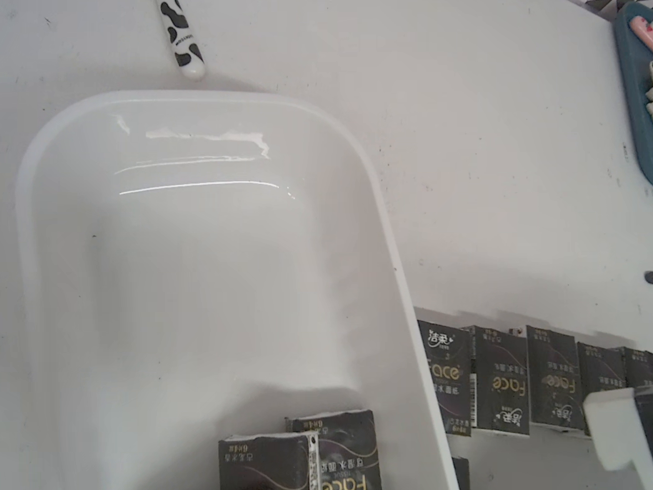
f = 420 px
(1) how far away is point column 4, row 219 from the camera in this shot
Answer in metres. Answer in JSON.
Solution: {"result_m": 0.201}
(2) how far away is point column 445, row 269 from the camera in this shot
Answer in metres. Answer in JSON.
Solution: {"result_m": 0.327}
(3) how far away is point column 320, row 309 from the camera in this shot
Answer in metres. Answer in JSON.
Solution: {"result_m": 0.265}
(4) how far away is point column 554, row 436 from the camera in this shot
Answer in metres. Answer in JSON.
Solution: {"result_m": 0.329}
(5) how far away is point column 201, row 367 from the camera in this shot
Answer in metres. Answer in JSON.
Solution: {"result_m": 0.224}
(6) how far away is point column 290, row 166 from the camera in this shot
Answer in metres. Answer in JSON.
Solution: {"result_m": 0.259}
